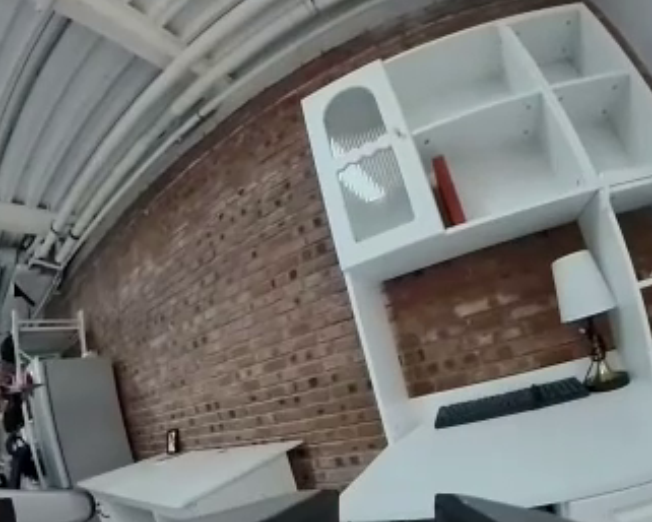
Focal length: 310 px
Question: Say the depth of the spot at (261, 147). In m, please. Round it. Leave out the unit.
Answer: 1.6

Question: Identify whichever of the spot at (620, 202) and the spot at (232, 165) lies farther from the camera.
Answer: spot at (232, 165)

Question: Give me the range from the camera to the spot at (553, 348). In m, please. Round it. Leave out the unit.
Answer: 0.8

